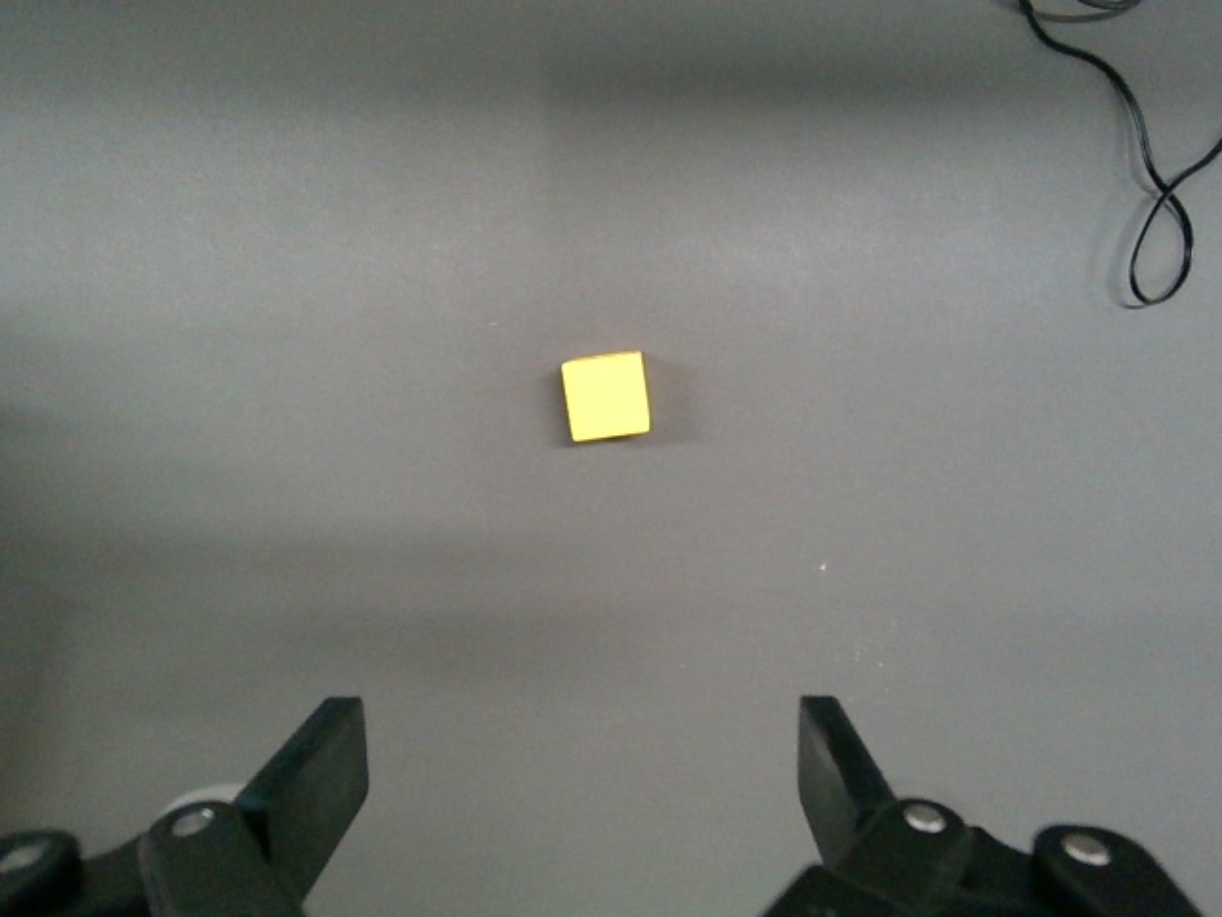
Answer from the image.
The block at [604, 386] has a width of 5.0 centimetres.
